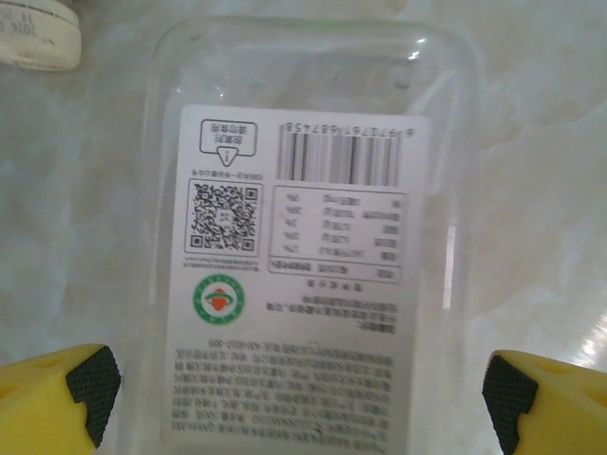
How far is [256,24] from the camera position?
144mm

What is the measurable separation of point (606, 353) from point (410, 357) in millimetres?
97

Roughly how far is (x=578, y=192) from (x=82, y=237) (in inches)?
7.49

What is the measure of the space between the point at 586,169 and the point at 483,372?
0.083 metres

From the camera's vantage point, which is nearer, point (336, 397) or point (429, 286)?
point (336, 397)

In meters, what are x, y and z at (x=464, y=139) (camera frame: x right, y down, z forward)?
(0.062, -0.034, 0.138)

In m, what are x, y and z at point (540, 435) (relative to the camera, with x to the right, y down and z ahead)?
(0.049, 0.041, 0.074)

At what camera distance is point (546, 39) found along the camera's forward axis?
0.136m

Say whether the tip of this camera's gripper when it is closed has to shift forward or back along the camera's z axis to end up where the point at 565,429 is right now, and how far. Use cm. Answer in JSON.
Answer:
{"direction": "back", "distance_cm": 2.6}

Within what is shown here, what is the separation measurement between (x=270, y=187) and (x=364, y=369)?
0.049 meters

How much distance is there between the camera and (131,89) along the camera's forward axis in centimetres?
14.8

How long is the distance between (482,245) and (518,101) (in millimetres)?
55

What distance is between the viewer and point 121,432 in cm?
14.7

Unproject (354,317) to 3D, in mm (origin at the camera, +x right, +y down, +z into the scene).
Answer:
(14, 21, 90)

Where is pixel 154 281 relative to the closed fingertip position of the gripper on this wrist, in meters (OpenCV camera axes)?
(-0.057, -0.014, 0.053)

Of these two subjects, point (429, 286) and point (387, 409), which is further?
point (429, 286)

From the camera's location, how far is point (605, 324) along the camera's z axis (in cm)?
13.3

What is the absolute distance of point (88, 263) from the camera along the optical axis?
0.488 ft

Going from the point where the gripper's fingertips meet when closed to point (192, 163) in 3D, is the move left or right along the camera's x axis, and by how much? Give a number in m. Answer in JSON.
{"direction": "left", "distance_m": 0.027}

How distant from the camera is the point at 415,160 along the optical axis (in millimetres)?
89

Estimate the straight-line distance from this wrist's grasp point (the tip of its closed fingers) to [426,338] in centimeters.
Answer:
6.5

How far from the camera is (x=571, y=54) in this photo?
0.135 m

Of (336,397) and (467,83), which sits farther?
(467,83)

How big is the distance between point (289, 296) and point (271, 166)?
0.105ft

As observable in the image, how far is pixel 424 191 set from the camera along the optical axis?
0.089 metres
